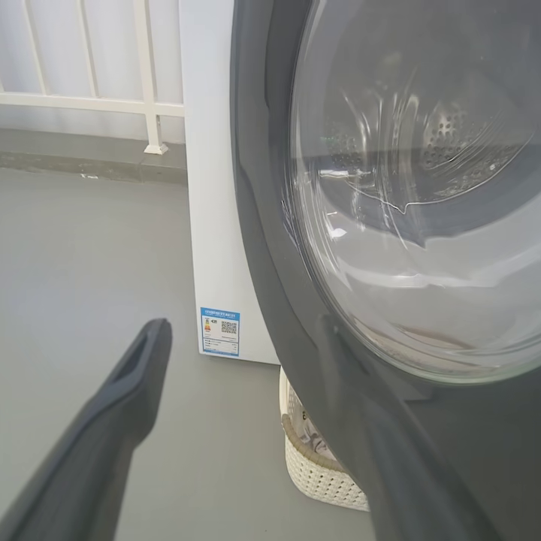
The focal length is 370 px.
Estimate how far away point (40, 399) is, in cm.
59.1
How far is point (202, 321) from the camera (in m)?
0.614
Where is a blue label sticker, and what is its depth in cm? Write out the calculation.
Location: (221, 330)
Endpoints: (201, 332), (239, 333)
Span in pixels = √((239 - 201)² + (333 - 332)²) = 38 px
Actual span ≈ 6.5 cm
Distance from the camera = focal length × actual span / span in pixels = 370 × 6.5 / 38 = 63.3 cm
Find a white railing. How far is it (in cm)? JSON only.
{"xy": [21, 97], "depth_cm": 124.9}
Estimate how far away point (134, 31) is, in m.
1.095
